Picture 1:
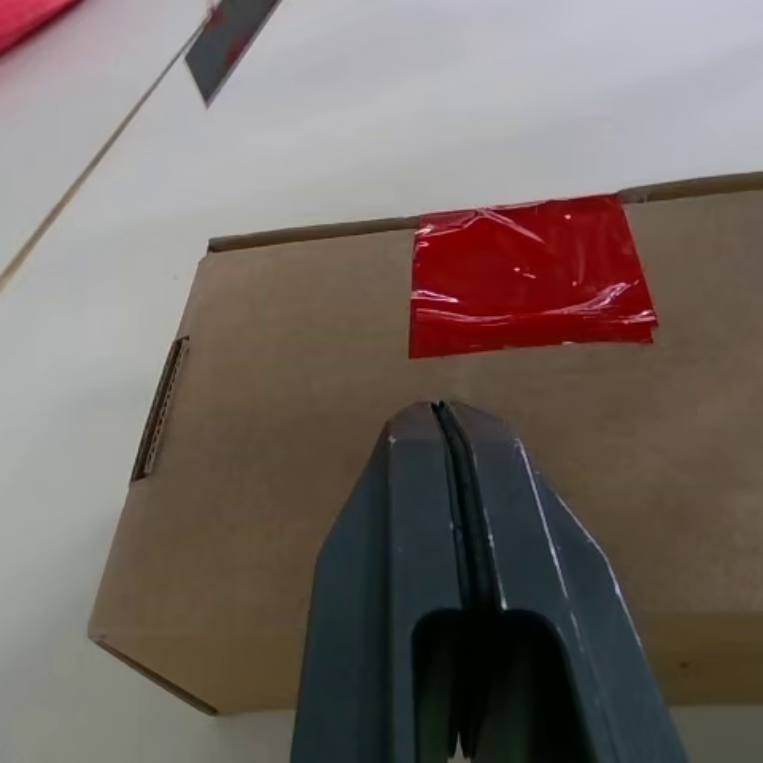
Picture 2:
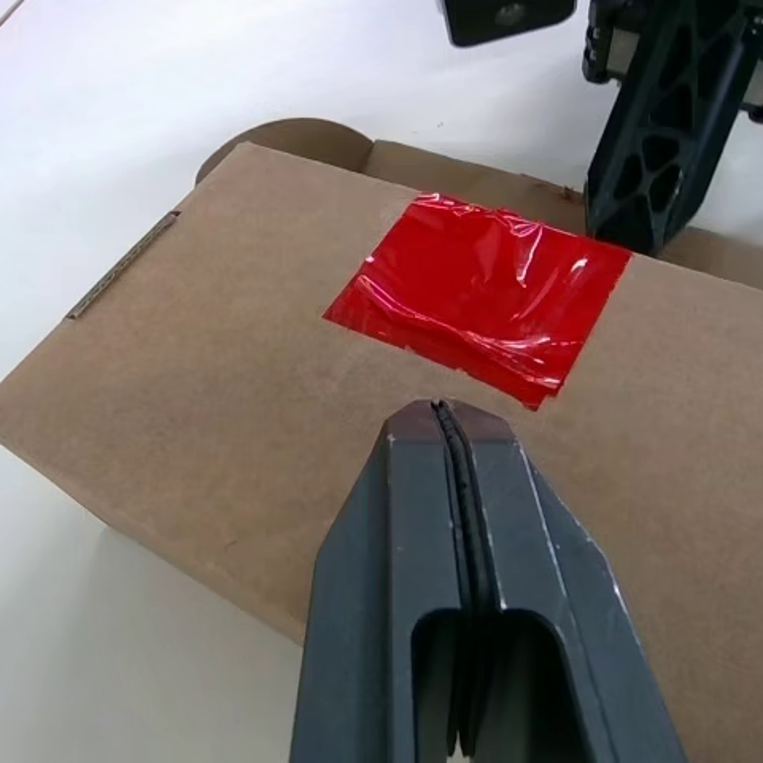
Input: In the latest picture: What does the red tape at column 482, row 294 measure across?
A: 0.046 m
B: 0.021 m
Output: A
